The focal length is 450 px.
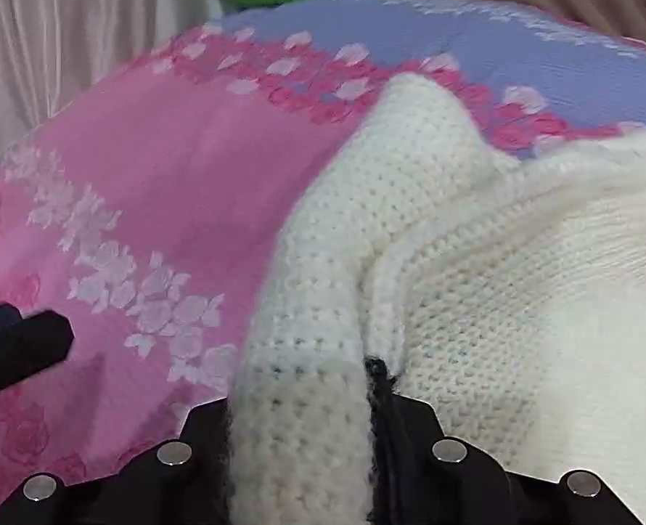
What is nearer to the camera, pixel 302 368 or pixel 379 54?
pixel 302 368

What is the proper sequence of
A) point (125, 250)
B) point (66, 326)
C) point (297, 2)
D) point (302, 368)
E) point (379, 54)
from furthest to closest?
1. point (297, 2)
2. point (379, 54)
3. point (125, 250)
4. point (66, 326)
5. point (302, 368)

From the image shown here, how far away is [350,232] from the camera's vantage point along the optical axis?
12.1 centimetres

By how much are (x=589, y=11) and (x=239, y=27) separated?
487mm

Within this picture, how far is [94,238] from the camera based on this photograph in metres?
0.32

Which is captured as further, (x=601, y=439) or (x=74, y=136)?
(x=74, y=136)

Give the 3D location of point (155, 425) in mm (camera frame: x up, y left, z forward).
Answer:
(-86, 88, 216)

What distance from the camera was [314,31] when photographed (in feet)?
1.61

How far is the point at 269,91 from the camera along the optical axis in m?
0.42

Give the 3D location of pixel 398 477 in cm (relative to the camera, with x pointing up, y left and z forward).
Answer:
(-3.9, -1.4, 7.5)

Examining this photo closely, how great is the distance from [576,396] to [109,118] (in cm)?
52.0

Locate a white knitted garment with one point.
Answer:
(562, 321)

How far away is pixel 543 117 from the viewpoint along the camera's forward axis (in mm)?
324

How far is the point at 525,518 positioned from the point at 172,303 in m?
0.24

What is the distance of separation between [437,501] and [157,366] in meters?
0.20

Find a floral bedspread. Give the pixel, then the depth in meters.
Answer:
(163,176), 0.360 meters

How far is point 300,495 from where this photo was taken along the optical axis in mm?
74

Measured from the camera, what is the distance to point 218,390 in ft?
0.74

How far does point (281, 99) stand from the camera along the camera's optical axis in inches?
15.92
